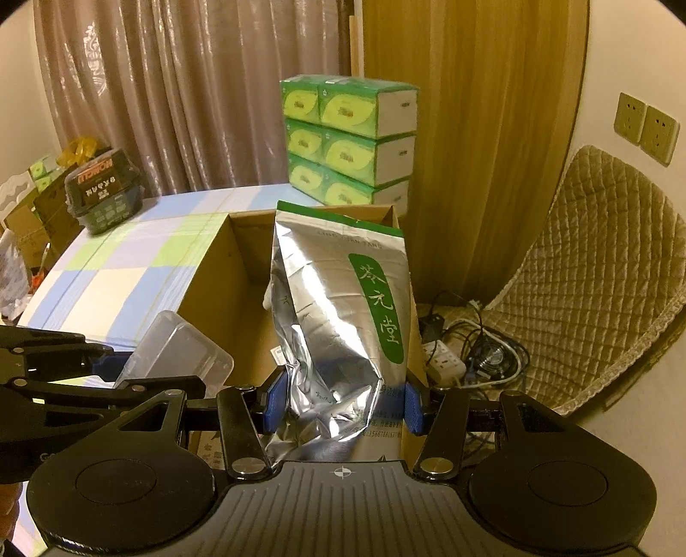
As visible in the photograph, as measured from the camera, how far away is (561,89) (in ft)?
1.538

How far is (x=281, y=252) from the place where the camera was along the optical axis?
0.452 ft

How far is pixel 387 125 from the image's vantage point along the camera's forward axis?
42.0 centimetres

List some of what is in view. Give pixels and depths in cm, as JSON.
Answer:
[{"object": "case", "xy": [176, 354], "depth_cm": 16.0}, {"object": "dark container", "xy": [103, 193], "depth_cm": 56.7}, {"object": "silver foil tea bag", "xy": [339, 309], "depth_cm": 12.0}, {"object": "quilted chair", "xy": [600, 274], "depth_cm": 44.3}]

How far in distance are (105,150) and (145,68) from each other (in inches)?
20.06

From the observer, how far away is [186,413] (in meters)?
0.080

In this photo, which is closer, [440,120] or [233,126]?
[440,120]

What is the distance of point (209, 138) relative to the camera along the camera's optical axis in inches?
53.34

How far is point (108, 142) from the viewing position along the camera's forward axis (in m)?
1.274

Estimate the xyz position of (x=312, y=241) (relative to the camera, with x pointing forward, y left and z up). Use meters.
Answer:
(0.141, 0.013, 0.025)

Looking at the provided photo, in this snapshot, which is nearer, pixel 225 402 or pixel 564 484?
pixel 564 484

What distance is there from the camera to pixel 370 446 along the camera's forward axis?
0.100 metres

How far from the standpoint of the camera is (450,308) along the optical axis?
2.776 ft

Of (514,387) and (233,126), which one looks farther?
(233,126)

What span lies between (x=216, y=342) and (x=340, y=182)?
1.141 ft

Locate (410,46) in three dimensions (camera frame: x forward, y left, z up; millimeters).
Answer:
(461, -130, 473)

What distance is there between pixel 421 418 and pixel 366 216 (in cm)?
31.2

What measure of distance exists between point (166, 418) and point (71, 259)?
31.30 inches
